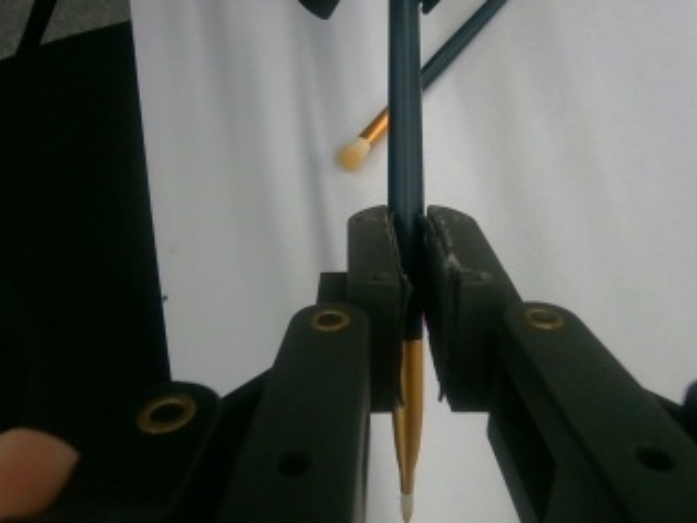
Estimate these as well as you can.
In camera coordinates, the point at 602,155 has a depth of 19.4 centimetres.
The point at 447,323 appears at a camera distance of 8.1 centimetres.
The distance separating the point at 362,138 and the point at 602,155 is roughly 10.2 centimetres.
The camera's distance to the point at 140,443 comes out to 5.5 centimetres.
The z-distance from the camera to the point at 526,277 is 18.4 centimetres.
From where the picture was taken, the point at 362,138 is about 19.5 centimetres away.
